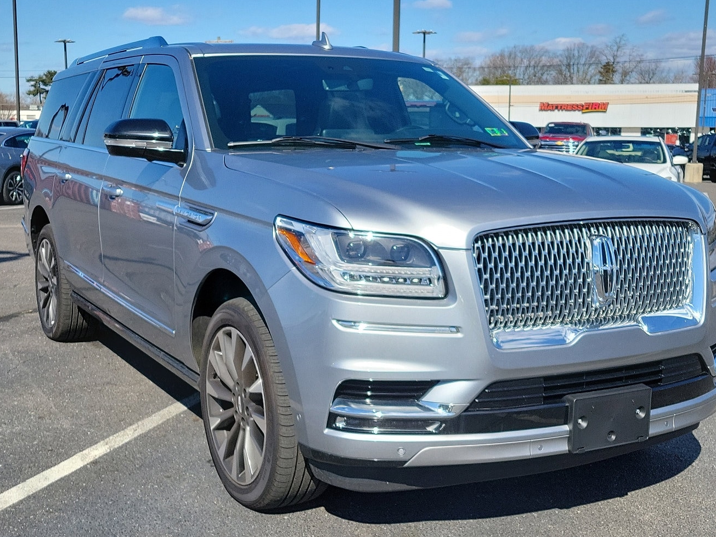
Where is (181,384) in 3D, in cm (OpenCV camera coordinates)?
(-106, 69, 555)

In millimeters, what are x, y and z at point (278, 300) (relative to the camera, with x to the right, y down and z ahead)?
(-272, 111, 3174)

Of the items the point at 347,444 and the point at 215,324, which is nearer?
the point at 347,444

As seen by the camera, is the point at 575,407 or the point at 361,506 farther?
the point at 361,506

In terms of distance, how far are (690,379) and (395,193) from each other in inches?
51.6

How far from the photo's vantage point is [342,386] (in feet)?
9.88

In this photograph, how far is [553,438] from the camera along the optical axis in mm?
3091

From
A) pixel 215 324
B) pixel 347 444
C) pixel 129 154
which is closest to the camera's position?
pixel 347 444

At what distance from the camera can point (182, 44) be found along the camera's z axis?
15.5 ft

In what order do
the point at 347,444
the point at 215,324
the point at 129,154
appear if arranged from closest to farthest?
the point at 347,444 → the point at 215,324 → the point at 129,154

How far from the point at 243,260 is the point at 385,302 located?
0.67m

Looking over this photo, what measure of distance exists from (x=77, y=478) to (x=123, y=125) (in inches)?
61.2

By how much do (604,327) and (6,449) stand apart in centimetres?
284

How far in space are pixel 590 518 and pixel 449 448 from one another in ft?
3.17

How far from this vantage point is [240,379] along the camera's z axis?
3.56m

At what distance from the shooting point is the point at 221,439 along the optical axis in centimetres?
380

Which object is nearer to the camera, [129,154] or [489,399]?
[489,399]

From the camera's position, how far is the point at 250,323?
3.36m

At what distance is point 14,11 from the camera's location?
46961 millimetres

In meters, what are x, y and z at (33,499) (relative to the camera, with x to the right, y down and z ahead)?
(-1.32, 0.94, 3.77)

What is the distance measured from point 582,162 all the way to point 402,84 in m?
1.35

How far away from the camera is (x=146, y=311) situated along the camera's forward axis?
4.49 meters

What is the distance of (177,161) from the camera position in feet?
13.6
